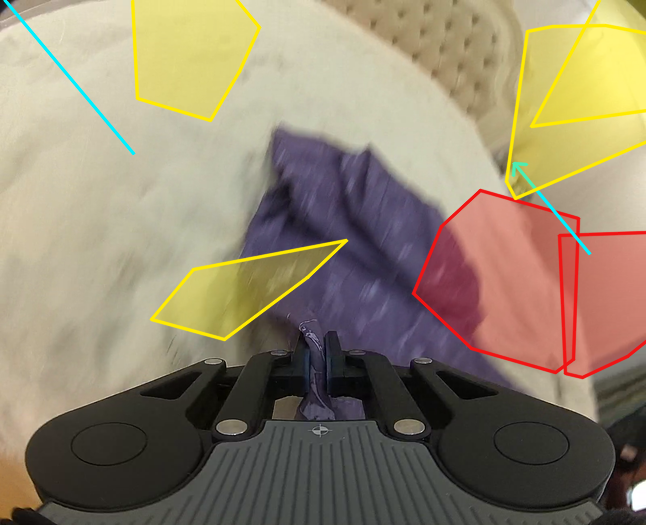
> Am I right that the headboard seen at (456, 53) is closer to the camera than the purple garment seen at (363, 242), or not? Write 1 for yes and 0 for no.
0
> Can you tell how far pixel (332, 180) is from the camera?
15.5 inches
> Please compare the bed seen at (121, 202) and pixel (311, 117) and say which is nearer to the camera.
the bed seen at (121, 202)
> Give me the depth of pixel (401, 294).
15.1 inches
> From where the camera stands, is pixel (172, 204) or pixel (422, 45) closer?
pixel (172, 204)
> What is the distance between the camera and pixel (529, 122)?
52.8 inches
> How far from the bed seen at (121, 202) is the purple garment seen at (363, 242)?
11.0 inches
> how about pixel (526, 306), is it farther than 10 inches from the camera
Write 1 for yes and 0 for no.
1
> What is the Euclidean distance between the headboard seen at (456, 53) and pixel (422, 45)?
7.6 inches
